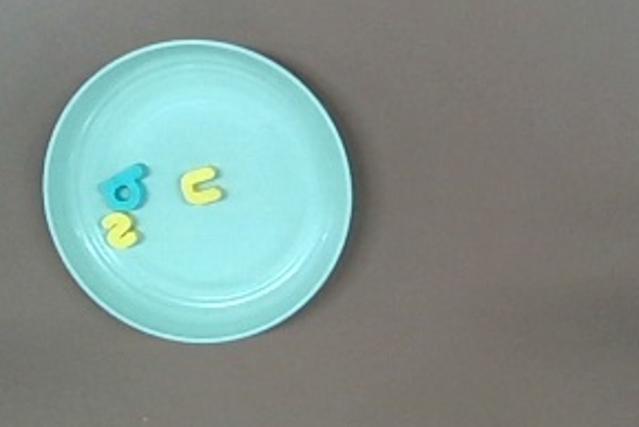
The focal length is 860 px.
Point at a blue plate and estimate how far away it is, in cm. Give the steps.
Pixel: (222, 268)
Edges: (45, 191), (350, 191)
Apparent size = 350 - 45 = 305 px
True size ~ 19.7 cm
Distance from the camera = focal length * true size / apparent size = 860 * 19.7 / 305 = 55.5 cm
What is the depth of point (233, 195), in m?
0.569
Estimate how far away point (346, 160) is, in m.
0.541
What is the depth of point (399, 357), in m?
0.591
